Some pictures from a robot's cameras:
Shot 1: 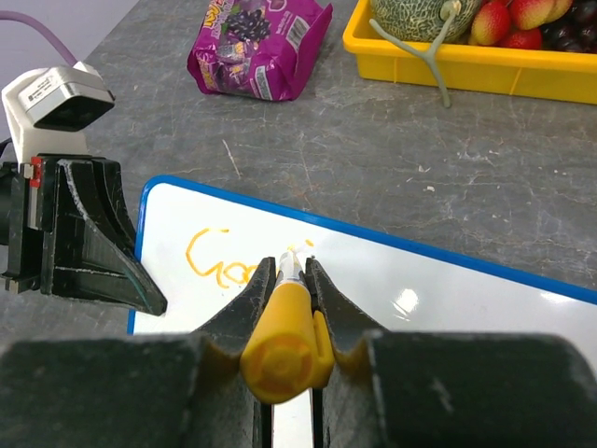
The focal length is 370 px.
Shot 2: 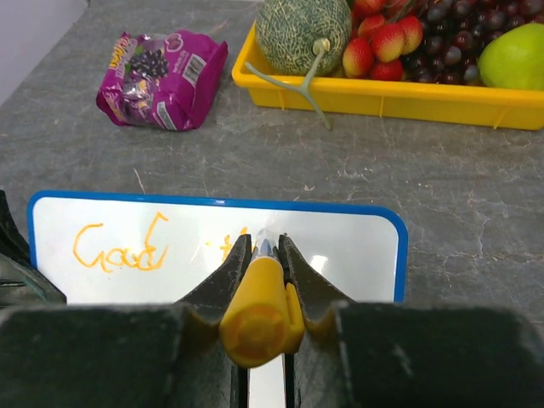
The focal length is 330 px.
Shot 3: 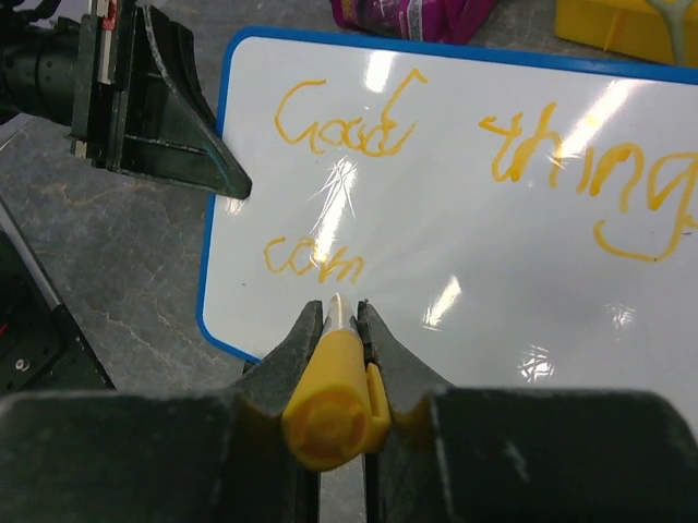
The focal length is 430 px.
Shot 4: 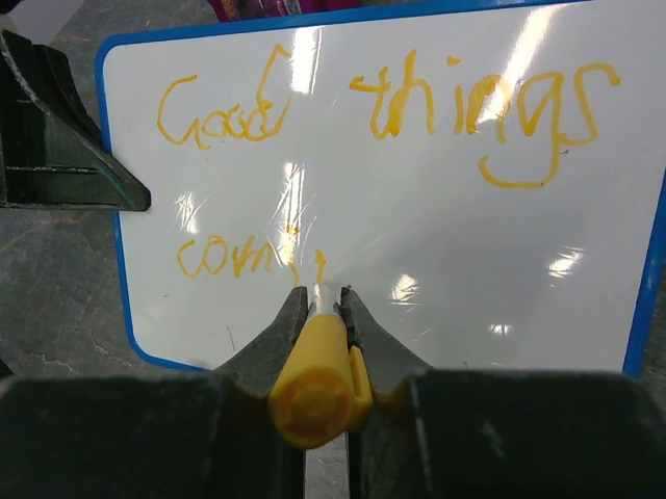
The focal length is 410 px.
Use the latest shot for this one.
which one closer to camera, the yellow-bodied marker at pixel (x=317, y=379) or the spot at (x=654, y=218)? the yellow-bodied marker at pixel (x=317, y=379)
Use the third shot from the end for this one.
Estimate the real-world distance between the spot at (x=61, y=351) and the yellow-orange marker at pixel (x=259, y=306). 4.2 cm
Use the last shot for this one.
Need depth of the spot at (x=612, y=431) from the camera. 3.2 cm
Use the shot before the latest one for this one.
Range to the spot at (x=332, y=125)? 23.8 cm
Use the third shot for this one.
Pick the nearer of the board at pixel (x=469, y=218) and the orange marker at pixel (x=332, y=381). the orange marker
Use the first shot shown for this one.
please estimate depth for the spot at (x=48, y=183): 23.7 cm
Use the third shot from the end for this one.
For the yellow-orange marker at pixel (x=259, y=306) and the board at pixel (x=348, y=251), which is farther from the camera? the board
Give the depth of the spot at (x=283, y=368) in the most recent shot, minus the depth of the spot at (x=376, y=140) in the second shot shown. -32.8 cm
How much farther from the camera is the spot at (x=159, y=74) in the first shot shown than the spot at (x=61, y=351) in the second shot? 51.7 cm
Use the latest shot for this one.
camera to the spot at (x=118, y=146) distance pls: 25.4 cm
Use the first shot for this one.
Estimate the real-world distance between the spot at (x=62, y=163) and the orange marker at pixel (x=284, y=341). 23.8 cm
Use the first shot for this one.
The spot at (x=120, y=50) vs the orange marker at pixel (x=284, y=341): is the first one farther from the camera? yes
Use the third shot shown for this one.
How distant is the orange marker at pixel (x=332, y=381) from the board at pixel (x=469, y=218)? 16.0 cm
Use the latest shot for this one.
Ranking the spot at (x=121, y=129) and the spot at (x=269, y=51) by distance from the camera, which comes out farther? the spot at (x=121, y=129)
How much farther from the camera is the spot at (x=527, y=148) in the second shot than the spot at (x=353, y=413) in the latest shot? 29.3 cm
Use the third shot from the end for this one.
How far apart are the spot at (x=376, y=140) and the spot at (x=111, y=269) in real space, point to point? 31.8 cm
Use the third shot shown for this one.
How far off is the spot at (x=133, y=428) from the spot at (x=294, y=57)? 24.7 cm
